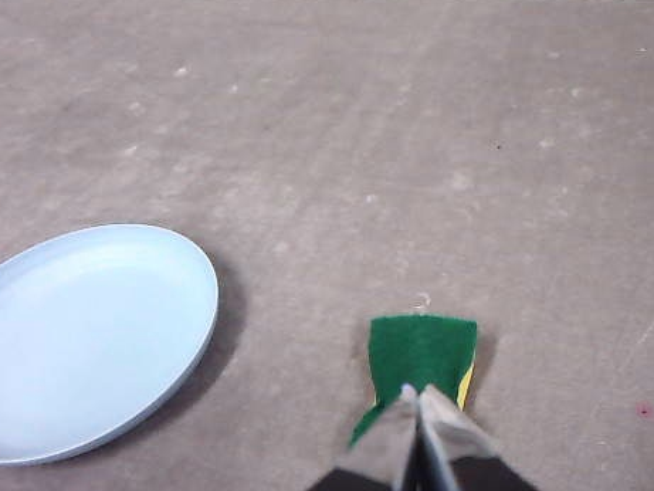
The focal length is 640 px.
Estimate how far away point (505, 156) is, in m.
0.552
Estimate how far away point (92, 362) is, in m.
0.433
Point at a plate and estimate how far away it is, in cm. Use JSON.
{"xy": [75, 337], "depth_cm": 44.9}
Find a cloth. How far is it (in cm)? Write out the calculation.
Position in the image: (422, 355)
Edge pixels: (370, 376), (468, 393)
Apparent size = √((468 - 370)² + (393 - 376)²) = 99 px
Physical size ≈ 6.0 cm
Depth = focal length · physical size / apparent size = 640 · 6.0 / 99 = 38.8 cm
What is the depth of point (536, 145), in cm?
55.8
